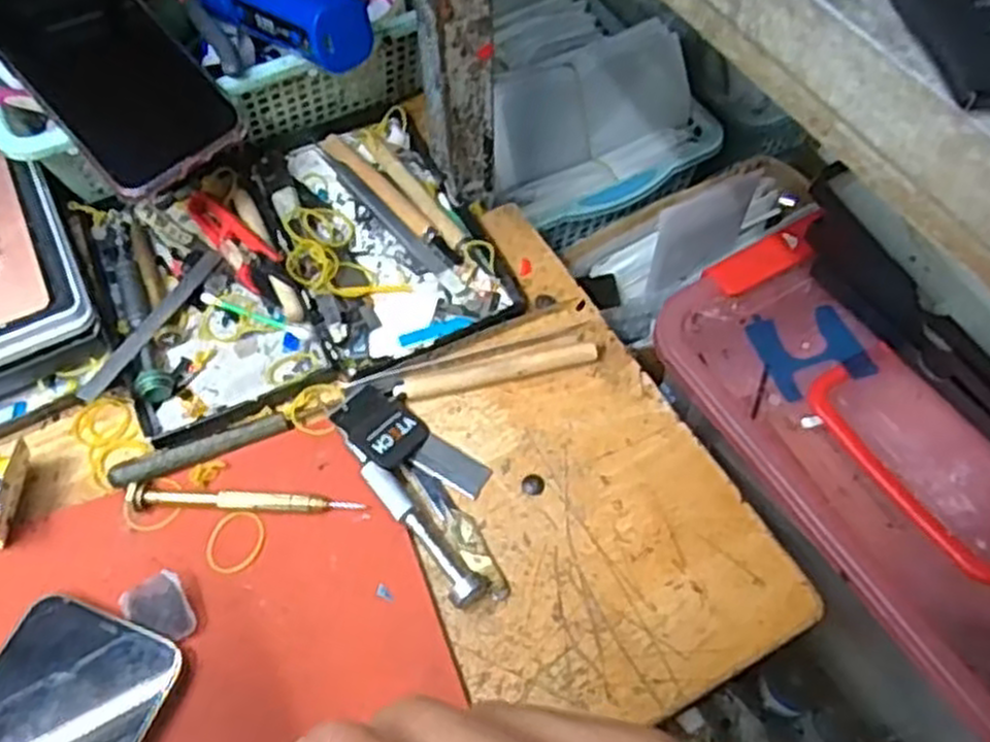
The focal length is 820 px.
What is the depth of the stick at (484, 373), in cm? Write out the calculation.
Edge pixels: (398, 392), (598, 348)
Real size parallel to the image plane ≈ 10.8 cm
Apparent size = √((598 - 398)² + (392 - 348)²) = 205 px
Distance = focal length · real size / apparent size = 820 · 10.8 / 205 = 43.2 cm
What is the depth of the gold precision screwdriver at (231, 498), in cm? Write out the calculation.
Edge pixels: (125, 495), (364, 509)
Real size parallel to the image plane ≈ 11.4 cm
Apparent size = √((364 - 125)² + (509 - 495)²) = 239 px
Distance = focal length · real size / apparent size = 820 · 11.4 / 239 = 39.1 cm
